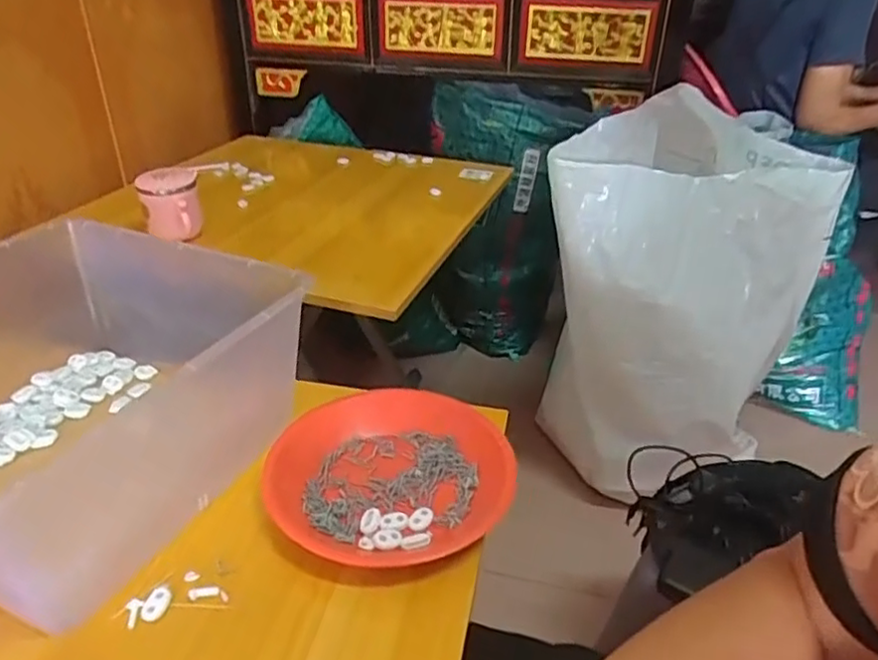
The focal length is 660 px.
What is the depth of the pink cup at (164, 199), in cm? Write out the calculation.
Opposite edges: (169, 167), (169, 240)
Physical size: about 10.2 cm
Size in the image = 240 - 167 = 73 px
Depth = focal length * physical size / size in the image = 660 * 10.2 / 73 = 92.2 cm
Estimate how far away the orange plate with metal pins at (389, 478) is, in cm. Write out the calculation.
Opposite edges: (261, 480), (516, 480)
Physical size: about 20.9 cm
Size in the image = 516 - 261 = 255 px
Depth = focal length * physical size / size in the image = 660 * 20.9 / 255 = 54.1 cm
